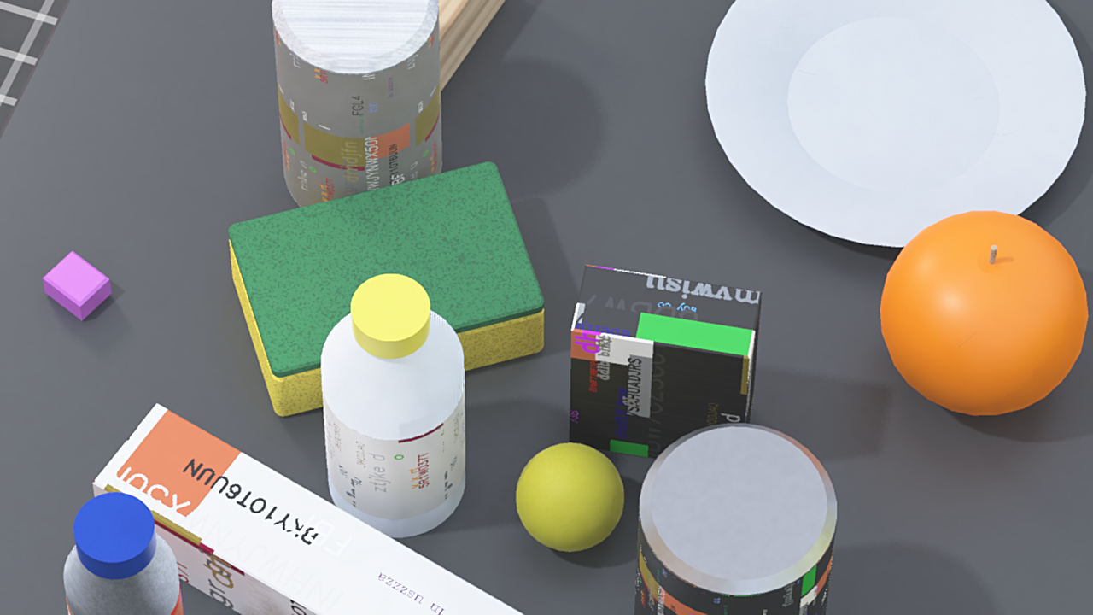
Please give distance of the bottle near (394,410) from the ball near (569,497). They're about 0.09 m apart.
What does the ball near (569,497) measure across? Roughly 0.04 m.
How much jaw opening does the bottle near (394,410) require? Best guess: 0.05 m.
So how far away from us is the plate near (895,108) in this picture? Maybe 2.01 m.
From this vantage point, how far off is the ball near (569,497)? I'd say 1.87 m.
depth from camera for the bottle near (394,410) Roughly 1.83 m from the viewpoint.
